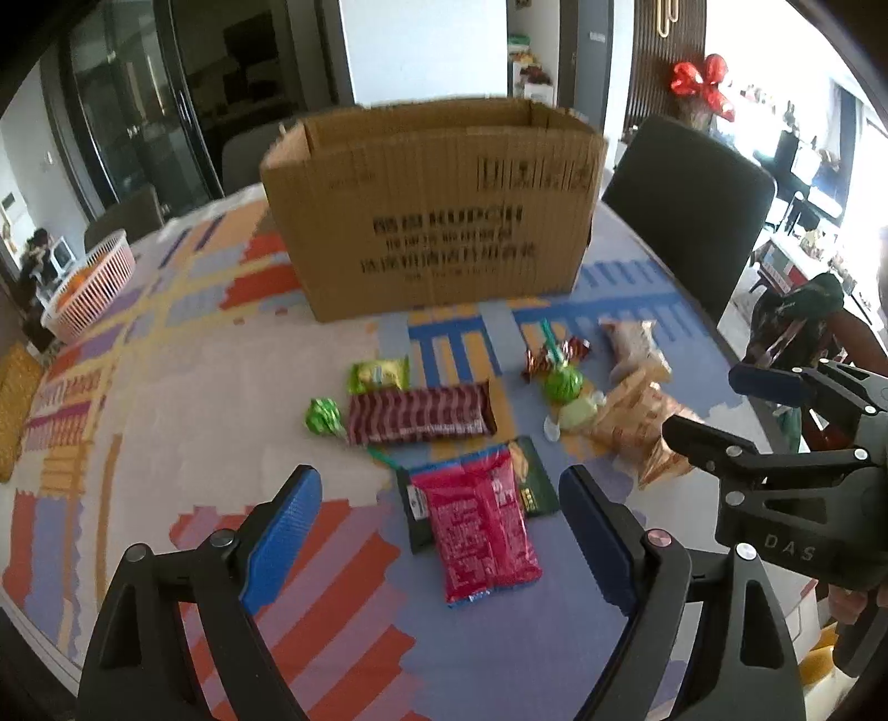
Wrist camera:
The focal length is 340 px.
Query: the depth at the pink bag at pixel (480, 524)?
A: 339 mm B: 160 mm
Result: B
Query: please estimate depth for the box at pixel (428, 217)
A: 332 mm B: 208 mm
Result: B
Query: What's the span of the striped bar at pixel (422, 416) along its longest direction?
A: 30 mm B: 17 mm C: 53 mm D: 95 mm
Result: D
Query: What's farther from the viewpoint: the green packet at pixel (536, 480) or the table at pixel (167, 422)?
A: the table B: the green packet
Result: A
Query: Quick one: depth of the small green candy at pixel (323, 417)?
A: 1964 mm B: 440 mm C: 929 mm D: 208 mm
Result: D
